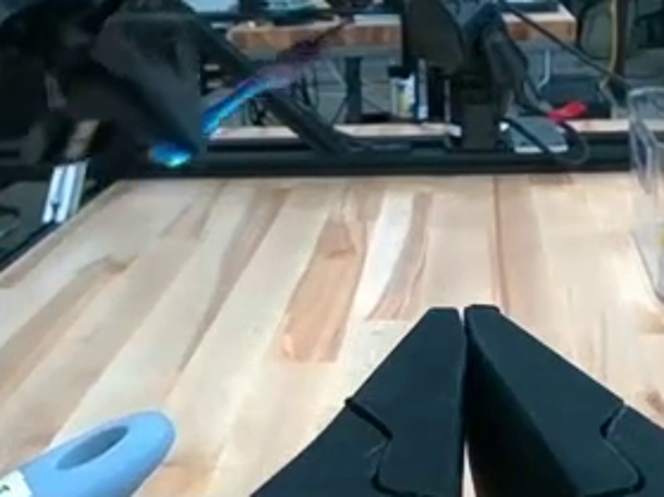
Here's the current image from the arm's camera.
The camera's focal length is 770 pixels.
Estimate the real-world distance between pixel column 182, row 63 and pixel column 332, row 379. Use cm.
19.3 centimetres
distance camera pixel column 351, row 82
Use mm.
1738 millimetres
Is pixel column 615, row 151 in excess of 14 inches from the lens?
yes
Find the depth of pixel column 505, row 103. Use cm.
72.1 centimetres
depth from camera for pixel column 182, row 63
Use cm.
43.2 centimetres
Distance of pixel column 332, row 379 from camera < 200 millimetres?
no
